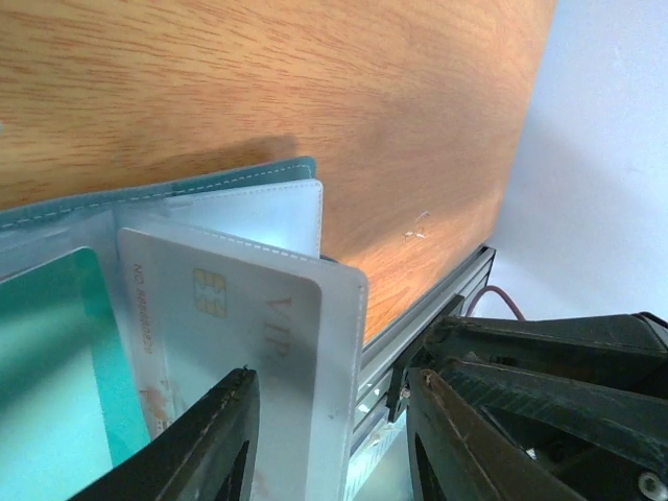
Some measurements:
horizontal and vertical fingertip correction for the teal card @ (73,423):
6.1 cm to the left, then 0.6 cm down
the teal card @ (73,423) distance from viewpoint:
9.5 cm
